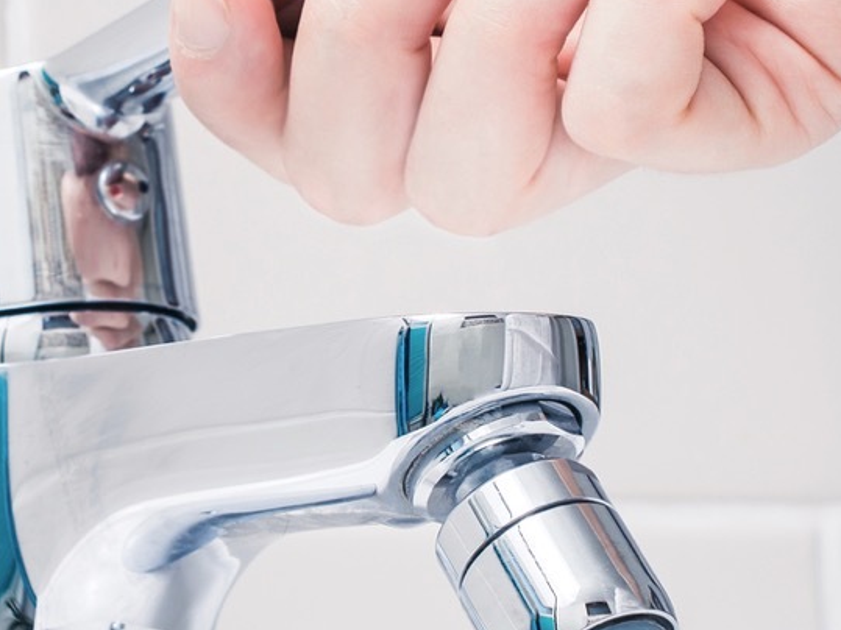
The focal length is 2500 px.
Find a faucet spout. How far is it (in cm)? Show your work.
Location: (251, 476)
Endpoints: (27, 577), (589, 325)
Size in the image = sqrt((589 - 27)^2 + (577 - 325)^2) = 616 px
Physical size ≈ 8.8 cm
Depth = focal length * physical size / size in the image = 2500 * 8.8 / 616 = 35.7 cm
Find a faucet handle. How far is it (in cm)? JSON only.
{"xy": [58, 178], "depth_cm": 38.2}
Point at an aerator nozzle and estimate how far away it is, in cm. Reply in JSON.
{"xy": [554, 582], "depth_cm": 32.3}
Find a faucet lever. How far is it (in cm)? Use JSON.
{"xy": [139, 38], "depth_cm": 38.0}
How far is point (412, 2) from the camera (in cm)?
39.3
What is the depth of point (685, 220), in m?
0.572
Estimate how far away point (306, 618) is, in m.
0.517
